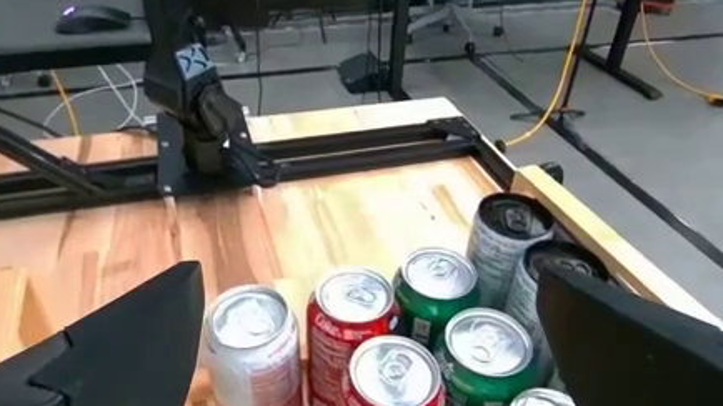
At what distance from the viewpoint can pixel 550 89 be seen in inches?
120.34

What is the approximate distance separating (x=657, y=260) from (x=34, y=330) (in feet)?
6.686

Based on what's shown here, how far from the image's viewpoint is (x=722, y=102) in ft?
9.938

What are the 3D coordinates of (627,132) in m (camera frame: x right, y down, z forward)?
(1.297, -0.348, 2.692)

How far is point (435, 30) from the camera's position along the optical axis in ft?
12.085

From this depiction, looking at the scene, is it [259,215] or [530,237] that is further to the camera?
[259,215]

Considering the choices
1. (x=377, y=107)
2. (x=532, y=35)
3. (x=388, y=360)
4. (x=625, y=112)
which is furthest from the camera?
(x=532, y=35)

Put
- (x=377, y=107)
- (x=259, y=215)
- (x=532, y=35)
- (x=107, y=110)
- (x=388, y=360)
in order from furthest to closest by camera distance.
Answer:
(x=532, y=35)
(x=107, y=110)
(x=377, y=107)
(x=259, y=215)
(x=388, y=360)

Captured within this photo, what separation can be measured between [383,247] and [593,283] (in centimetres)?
51.2

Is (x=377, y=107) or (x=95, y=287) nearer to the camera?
(x=95, y=287)

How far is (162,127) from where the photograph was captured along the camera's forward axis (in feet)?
2.462

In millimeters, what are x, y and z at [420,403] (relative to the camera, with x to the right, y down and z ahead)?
(33, 113, 307)

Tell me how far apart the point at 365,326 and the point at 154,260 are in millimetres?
311

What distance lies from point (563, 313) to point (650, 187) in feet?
8.221

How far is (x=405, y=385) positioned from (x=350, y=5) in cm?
87.7

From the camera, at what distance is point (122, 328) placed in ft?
0.238

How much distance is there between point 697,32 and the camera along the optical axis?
12.979 feet

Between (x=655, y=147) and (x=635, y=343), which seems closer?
(x=635, y=343)

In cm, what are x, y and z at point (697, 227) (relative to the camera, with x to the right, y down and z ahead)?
(127.6, 9.1, 211.1)

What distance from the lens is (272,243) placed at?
23.64 inches

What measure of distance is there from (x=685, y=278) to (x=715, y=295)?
3.78 inches

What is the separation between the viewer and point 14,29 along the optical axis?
0.924 metres

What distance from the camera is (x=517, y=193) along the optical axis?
1.381 feet
